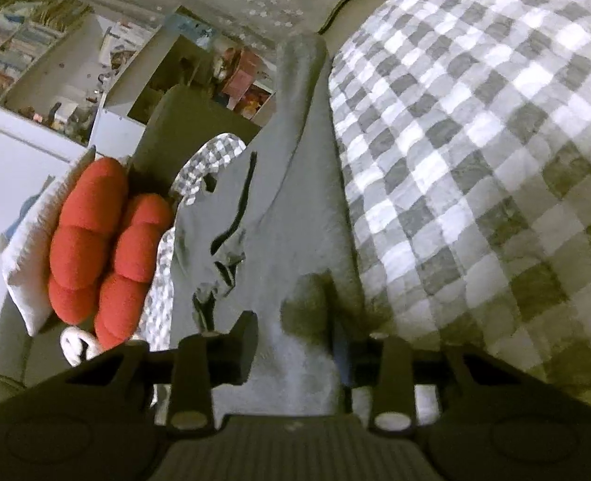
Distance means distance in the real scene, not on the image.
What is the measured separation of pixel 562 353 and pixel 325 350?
96mm

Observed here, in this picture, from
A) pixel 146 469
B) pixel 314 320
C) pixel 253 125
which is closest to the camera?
pixel 146 469

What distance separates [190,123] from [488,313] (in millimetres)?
684

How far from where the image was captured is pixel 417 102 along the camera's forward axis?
0.176 metres

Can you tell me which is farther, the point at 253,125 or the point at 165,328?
the point at 253,125

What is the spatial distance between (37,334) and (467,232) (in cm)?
102.5

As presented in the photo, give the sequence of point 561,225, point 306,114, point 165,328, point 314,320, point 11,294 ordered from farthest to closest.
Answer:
point 11,294 > point 165,328 > point 306,114 > point 314,320 > point 561,225

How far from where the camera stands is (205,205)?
1.364 ft

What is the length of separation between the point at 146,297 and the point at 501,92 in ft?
2.044

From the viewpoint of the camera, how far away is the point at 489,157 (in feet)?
0.411

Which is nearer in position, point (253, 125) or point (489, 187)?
point (489, 187)

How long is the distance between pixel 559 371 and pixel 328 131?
207 millimetres

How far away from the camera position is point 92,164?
64.3 centimetres

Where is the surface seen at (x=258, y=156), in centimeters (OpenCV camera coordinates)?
(-3.6, -8.2, 33.3)

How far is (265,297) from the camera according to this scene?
0.208 metres

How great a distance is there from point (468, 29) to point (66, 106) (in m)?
1.566

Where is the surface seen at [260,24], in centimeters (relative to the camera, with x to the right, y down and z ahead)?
(-17.9, -112.4, 155.8)

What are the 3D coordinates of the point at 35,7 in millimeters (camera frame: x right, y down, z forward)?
(-1454, -1297, 1185)

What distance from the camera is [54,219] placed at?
0.602 m

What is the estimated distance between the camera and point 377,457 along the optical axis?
0.047 metres

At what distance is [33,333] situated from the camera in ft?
2.342

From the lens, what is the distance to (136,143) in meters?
1.191

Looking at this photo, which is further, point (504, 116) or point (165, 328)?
point (165, 328)
